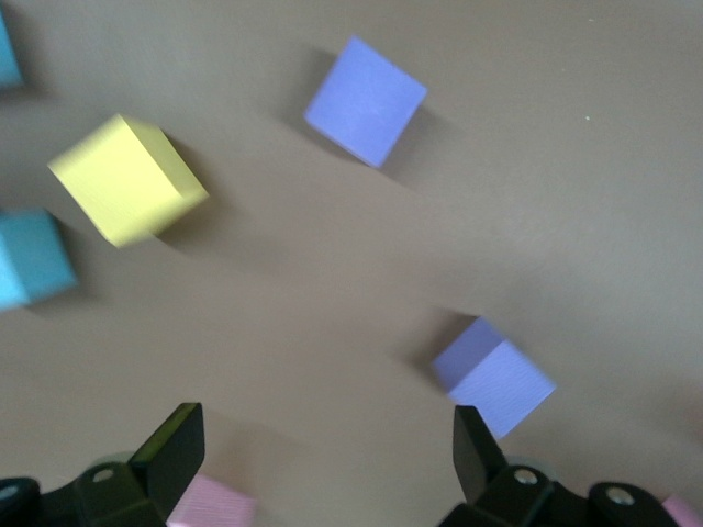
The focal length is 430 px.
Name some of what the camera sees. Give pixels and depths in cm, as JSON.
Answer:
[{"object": "yellow block", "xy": [129, 179], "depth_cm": 28.0}]

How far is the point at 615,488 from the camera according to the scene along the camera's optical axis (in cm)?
9.7

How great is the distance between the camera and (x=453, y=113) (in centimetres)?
33.7

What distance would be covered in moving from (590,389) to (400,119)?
304mm

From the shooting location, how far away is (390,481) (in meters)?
0.407

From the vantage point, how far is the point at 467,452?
13.0 cm

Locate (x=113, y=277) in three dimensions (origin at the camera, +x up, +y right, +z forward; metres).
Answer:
(-0.008, -0.204, 0.358)

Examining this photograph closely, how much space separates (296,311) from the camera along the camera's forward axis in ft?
1.208

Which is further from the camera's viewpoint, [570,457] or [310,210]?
[570,457]

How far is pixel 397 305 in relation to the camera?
370 mm

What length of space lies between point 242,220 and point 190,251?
5.2cm

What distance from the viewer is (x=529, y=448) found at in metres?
0.404

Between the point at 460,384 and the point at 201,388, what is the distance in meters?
0.228

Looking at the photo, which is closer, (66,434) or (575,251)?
(575,251)

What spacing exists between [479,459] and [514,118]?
29.7cm

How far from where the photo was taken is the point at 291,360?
0.378 metres

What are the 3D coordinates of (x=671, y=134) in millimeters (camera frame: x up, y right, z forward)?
(109, 259, 345)
